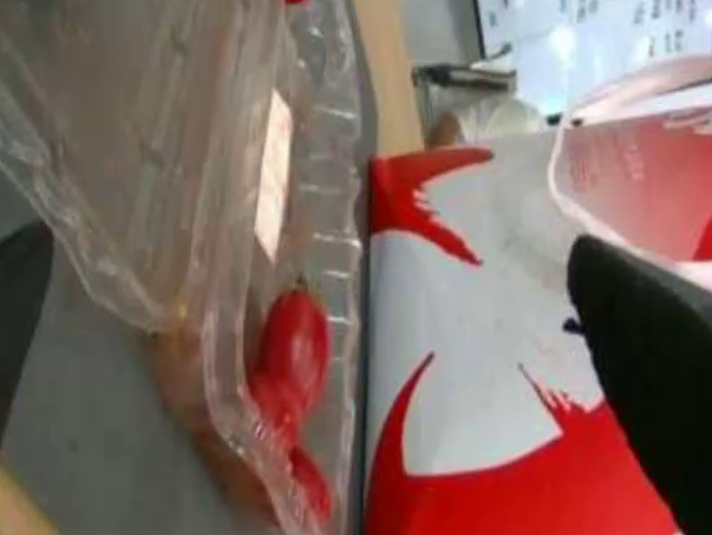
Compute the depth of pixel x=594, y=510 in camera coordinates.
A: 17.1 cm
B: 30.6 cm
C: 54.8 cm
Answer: B
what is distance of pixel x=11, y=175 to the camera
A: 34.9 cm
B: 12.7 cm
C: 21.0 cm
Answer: B
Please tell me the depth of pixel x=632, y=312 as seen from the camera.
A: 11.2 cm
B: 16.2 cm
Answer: A
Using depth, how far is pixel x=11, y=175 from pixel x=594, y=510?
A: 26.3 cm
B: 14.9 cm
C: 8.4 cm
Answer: A
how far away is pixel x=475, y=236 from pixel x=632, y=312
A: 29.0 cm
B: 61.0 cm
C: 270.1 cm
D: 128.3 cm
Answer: A
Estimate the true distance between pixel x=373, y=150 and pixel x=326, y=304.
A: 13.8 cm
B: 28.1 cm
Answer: B
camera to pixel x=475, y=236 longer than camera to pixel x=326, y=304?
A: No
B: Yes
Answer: B
